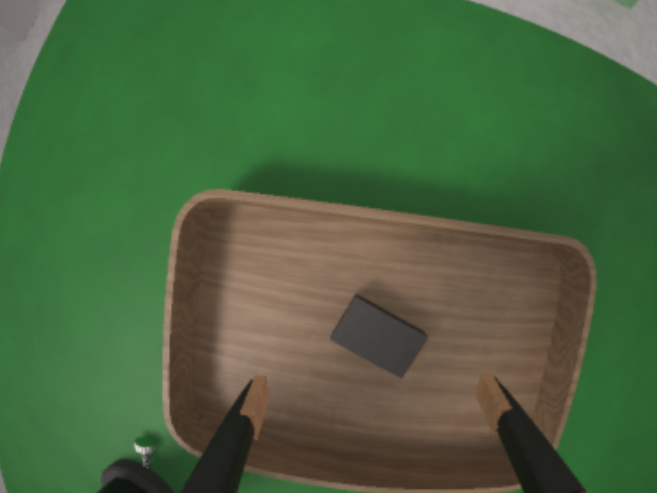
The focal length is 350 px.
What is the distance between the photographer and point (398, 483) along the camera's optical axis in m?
0.213

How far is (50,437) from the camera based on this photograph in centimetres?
28.8

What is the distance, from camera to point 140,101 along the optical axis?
272 mm

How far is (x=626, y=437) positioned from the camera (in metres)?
0.228

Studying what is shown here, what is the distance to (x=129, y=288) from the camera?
0.272 meters

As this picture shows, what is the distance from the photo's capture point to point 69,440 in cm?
28.4

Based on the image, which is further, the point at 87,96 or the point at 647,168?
the point at 87,96

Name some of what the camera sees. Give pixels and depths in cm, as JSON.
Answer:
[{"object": "block", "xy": [378, 336], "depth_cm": 23.1}, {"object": "bolt", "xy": [143, 446], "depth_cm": 25.6}, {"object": "tray", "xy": [338, 401], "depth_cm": 25.2}]

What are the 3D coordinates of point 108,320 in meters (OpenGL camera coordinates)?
(-0.201, -0.070, -0.275)

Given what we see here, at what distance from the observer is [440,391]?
24.5cm

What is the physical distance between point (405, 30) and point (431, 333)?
244 mm

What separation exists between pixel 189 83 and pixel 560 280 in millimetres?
349

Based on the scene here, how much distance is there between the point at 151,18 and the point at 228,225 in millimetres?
237

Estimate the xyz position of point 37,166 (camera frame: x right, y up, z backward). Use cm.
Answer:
(-31.8, 7.8, -28.6)

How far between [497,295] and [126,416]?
34.6 centimetres

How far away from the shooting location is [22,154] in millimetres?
289

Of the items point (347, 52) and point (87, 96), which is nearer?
point (347, 52)
